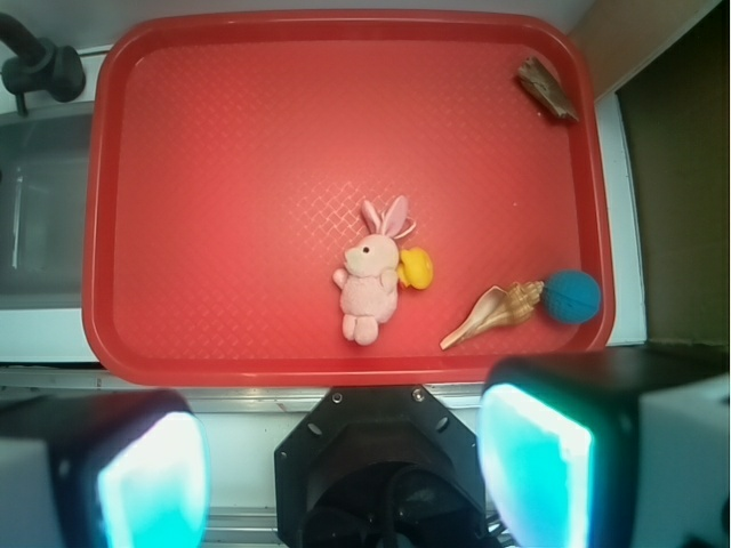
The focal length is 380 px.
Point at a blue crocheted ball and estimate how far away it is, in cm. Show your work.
Position in the image: (571, 297)
Edges: (543, 297), (601, 297)
Size in the image = 601 − 543 = 58 px
True size ≈ 4.5 cm
Distance = focal length × true size / size in the image = 380 × 4.5 / 58 = 29.5 cm
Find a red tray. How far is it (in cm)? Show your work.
Position in the image: (230, 171)
Edges: (87, 202), (603, 195)
Size in the image = √((603 − 87)² + (202 − 195)²) = 516 px
True size ≈ 43.9 cm
Distance = focal length × true size / size in the image = 380 × 43.9 / 516 = 32.3 cm
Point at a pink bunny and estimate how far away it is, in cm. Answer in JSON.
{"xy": [374, 277], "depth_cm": 30.1}
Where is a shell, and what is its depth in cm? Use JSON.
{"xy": [496, 311], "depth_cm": 30.4}
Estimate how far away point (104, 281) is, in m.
0.308
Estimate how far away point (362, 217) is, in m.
0.325
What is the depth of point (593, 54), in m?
0.315
